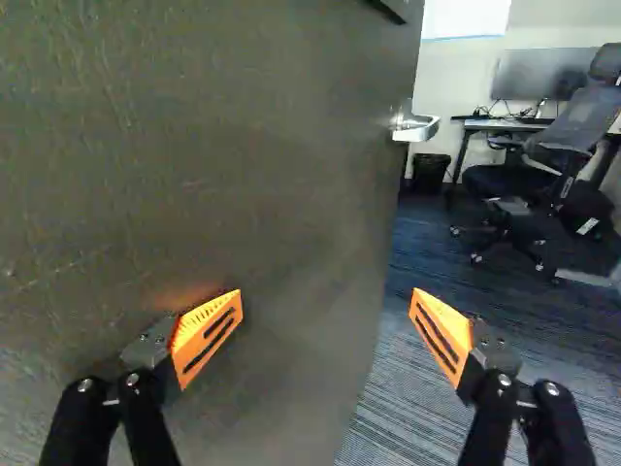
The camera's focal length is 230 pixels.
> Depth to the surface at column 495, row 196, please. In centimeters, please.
144 centimetres
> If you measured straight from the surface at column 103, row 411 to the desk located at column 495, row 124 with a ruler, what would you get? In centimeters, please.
261 centimetres
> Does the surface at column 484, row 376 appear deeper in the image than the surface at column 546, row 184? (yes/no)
no
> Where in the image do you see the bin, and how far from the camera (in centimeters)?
column 428, row 174, 252 centimetres
